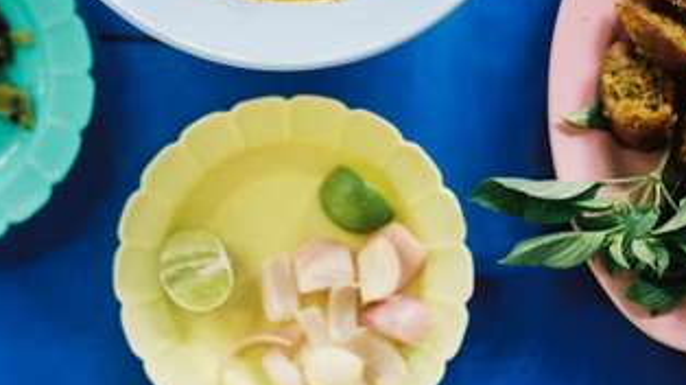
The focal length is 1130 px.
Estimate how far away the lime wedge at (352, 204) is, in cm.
43.8
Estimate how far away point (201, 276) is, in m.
0.43
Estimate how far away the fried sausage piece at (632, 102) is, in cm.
41.4
